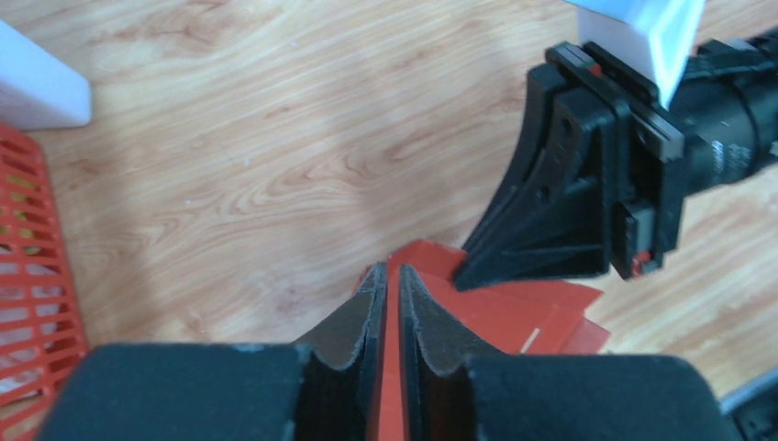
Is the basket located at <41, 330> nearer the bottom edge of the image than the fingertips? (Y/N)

Y.

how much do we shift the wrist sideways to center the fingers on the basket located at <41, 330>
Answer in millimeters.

The left/right gap between the gripper fingers and the basket located at <41, 330> measures 267 mm left.

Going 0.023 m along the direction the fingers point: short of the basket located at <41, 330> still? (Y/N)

Y.

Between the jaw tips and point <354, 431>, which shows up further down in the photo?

In the photo, point <354, 431> appears further down.

